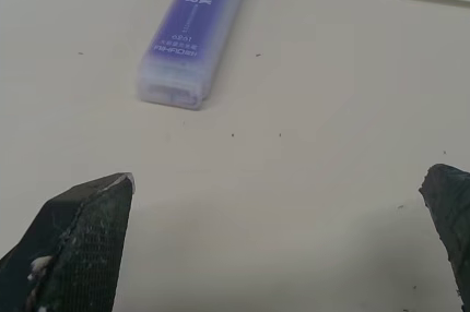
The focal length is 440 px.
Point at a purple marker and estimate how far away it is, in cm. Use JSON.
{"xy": [181, 58], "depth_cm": 15.1}
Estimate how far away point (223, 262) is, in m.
0.115
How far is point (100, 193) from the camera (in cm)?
8.3
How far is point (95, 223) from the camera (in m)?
0.078
